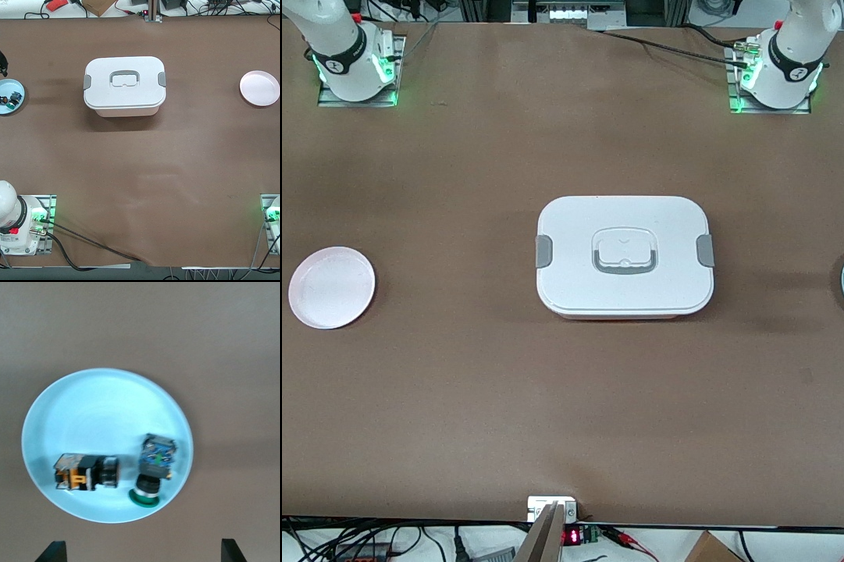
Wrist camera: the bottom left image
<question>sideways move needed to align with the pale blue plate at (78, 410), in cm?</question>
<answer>Left by 8.1 centimetres</answer>
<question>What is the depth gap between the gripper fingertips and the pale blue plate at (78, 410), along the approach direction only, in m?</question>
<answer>0.129 metres</answer>
